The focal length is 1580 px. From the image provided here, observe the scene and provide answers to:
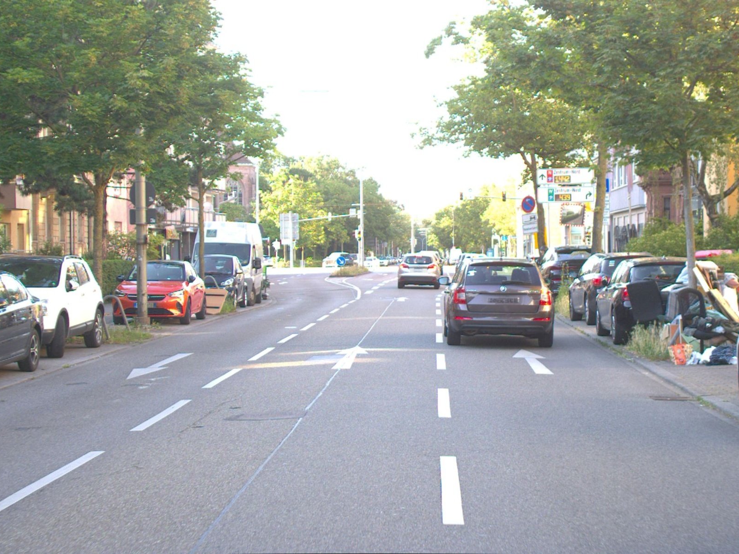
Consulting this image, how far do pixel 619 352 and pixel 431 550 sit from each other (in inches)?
688

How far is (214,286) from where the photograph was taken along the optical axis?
37787 mm

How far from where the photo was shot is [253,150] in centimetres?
4186

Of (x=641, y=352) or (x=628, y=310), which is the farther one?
(x=628, y=310)

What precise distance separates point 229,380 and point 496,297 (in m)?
6.31

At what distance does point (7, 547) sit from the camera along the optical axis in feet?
27.6

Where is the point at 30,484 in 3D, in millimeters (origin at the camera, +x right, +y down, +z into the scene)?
(-2333, 1414, 10862)

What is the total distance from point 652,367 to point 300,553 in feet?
48.3

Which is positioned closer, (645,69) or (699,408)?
(699,408)

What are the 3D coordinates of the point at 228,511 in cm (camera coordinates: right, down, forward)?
(-82, 137, 928)

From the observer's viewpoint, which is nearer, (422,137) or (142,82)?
(142,82)

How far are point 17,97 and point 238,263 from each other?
19.4 m

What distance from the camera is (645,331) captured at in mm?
25893

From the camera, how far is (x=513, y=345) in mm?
26364

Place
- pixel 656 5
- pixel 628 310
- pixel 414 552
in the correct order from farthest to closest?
pixel 628 310 → pixel 656 5 → pixel 414 552

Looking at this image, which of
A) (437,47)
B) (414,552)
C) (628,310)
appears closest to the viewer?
(414,552)

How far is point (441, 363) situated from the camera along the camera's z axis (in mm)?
21989

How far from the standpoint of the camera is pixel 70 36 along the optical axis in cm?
2784

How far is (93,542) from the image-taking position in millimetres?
8435

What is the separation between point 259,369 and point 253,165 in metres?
21.4

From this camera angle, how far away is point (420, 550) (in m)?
8.25

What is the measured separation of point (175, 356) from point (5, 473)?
44.0 feet

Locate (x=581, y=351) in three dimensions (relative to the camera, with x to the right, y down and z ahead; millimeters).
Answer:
(3406, 1187, 25488)
